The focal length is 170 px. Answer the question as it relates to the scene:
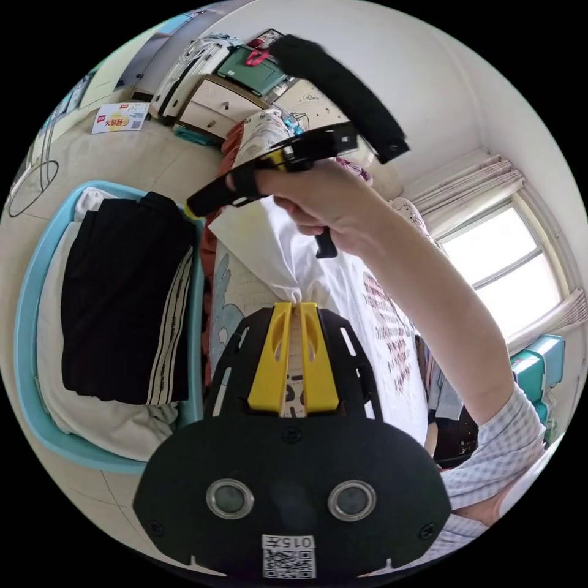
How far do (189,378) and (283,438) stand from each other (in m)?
0.314

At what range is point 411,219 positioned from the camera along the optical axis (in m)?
1.416

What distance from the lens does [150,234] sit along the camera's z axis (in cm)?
24.3

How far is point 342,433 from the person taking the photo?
4.5 centimetres

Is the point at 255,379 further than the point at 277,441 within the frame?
Yes

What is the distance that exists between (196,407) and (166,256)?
0.957ft

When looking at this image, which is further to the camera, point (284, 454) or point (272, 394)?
point (272, 394)

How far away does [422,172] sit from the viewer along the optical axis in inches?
69.54

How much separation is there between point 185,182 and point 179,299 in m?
0.893

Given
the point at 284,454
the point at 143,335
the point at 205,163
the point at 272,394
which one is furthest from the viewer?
the point at 205,163

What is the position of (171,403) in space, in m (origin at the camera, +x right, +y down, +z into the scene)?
(-0.232, 0.194, 0.237)

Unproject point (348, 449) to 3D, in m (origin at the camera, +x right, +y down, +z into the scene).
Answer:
(0.017, 0.046, 0.040)

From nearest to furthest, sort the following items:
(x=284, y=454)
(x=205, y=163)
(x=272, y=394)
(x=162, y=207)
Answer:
1. (x=284, y=454)
2. (x=272, y=394)
3. (x=162, y=207)
4. (x=205, y=163)

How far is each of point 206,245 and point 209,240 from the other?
0.014 meters

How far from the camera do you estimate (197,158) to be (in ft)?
2.753

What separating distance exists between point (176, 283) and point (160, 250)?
7.4 centimetres

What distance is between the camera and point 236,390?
0.065 metres

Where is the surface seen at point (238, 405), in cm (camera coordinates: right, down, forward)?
(-2.3, 4.2, 5.9)

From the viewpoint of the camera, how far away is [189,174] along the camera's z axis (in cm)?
76.6

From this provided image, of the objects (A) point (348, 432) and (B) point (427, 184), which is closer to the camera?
(A) point (348, 432)

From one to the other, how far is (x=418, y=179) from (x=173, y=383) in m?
3.420

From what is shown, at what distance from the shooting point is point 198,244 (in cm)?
36.6

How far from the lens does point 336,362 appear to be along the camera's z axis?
7.7 cm
